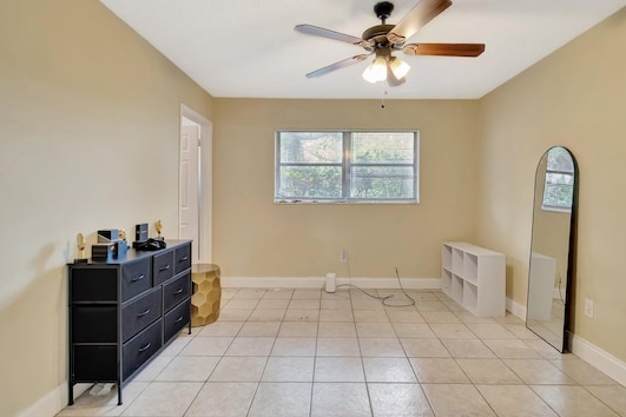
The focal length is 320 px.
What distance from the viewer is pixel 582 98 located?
2.33 meters

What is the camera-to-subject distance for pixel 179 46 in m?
2.82

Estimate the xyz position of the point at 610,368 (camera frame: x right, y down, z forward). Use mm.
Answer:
(2069, 1108, 2118)

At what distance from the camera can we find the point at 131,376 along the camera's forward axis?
212cm

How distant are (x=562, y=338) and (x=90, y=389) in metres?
3.43

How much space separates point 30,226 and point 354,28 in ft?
7.80

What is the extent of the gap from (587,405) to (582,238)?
118cm

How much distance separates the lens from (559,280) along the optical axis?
8.39ft

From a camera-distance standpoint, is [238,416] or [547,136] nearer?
[238,416]

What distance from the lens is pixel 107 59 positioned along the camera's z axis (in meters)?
2.30

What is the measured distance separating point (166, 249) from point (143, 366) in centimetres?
79

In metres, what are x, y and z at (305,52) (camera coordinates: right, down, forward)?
(-0.05, -1.38, 2.79)

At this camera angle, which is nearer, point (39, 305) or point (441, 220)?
point (39, 305)

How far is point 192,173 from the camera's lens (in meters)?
4.23

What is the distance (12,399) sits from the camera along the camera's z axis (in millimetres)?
1721

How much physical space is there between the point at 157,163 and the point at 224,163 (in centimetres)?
138

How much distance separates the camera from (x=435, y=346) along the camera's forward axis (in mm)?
2642

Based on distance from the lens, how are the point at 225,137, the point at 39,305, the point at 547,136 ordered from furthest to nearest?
1. the point at 225,137
2. the point at 547,136
3. the point at 39,305

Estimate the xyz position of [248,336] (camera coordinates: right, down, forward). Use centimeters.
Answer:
(-56, 112, 292)

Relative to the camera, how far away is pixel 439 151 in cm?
415

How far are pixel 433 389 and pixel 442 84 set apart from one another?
3057mm

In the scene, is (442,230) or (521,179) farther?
(442,230)

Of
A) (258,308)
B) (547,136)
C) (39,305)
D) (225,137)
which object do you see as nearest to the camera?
(39,305)
